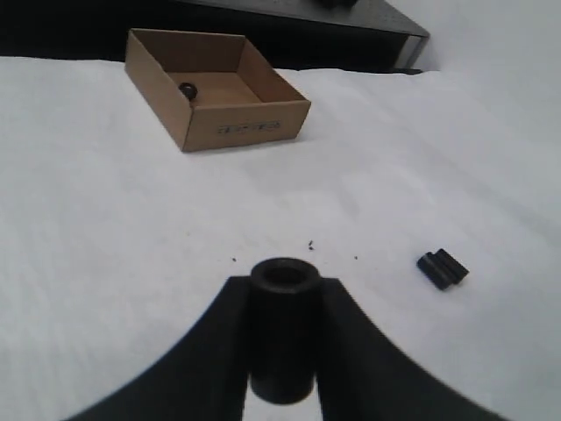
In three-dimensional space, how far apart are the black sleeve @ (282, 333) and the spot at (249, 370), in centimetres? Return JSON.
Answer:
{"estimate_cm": 1.6}
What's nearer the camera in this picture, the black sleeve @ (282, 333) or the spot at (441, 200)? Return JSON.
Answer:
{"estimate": "black sleeve @ (282, 333)"}
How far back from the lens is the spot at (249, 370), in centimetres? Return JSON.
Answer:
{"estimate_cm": 11.2}
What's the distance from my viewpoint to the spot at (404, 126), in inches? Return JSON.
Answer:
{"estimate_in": 25.4}
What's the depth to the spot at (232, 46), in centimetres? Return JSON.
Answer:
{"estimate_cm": 54.9}
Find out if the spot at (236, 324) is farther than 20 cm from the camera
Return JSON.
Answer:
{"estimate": false}
